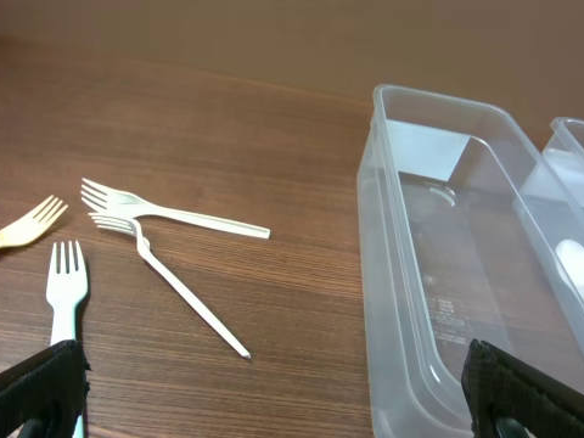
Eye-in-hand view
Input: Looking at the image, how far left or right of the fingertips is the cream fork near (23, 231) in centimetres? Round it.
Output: left 19
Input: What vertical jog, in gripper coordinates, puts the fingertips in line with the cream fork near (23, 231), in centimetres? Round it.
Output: down 7
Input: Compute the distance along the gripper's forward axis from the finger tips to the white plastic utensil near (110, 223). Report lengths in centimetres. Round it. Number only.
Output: 22
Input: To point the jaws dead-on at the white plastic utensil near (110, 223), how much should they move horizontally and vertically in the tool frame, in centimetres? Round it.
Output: left 14, then down 7
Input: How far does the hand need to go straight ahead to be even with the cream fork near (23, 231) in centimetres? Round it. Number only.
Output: 20
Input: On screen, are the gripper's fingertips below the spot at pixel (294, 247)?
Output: yes
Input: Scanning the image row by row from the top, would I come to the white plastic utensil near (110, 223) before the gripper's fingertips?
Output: yes
